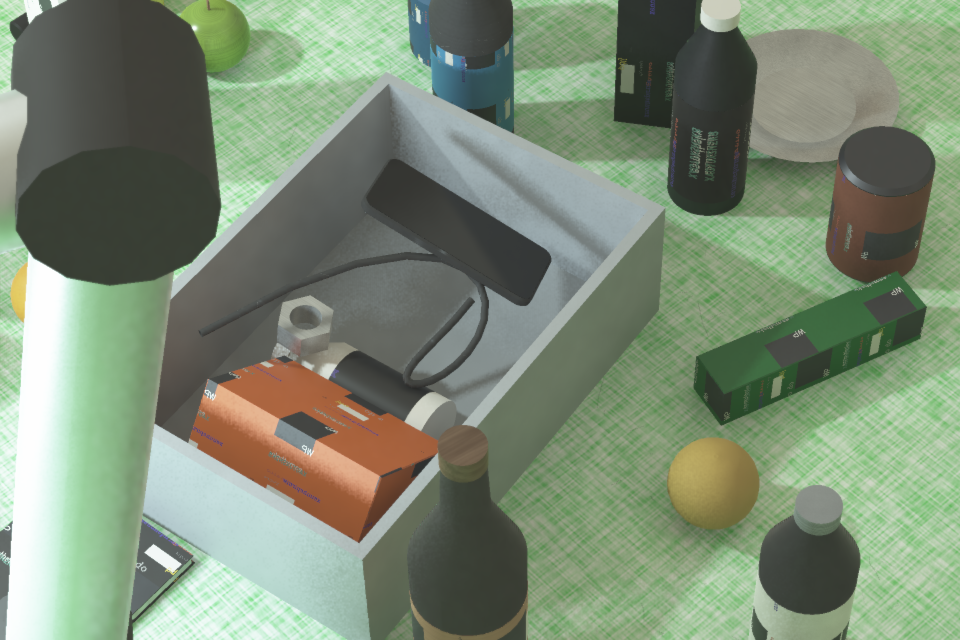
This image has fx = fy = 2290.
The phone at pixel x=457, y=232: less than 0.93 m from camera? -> No
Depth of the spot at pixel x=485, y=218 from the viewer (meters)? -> Approx. 1.75 m
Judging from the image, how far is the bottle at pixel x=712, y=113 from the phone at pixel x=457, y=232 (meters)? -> Approx. 0.22 m
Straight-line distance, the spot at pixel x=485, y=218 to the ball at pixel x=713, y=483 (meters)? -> Approx. 0.28 m
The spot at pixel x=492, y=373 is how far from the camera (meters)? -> Approx. 1.76 m
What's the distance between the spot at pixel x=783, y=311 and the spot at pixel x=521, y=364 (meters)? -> Approx. 0.28 m
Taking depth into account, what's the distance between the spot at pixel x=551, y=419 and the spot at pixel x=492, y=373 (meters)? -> Approx. 0.08 m
